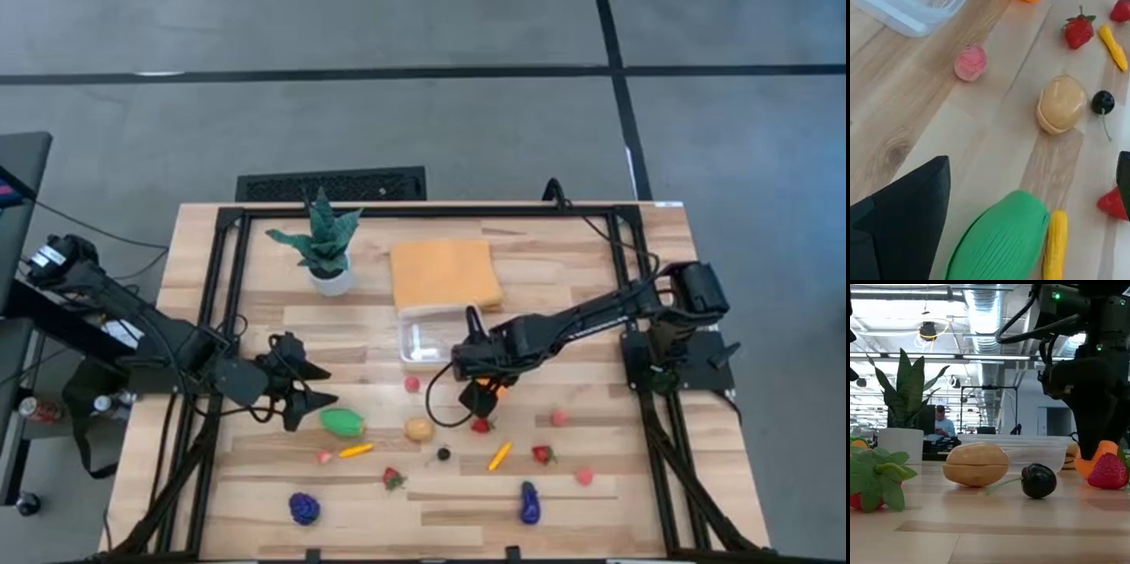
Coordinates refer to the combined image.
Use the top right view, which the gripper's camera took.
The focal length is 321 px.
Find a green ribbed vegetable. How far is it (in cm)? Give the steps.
Location: (1000, 238)
Edges: (967, 229), (1035, 266)
Apparent span = sqrt((1035 - 967)**2 + (266 - 229)**2) = 77 px
Real span ~ 4.8 cm
Distance from the camera = focal length * real span / apparent span = 321 * 4.8 / 77 = 20.0 cm
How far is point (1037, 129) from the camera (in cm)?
29.7
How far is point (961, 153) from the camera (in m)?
0.249
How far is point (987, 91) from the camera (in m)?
0.290
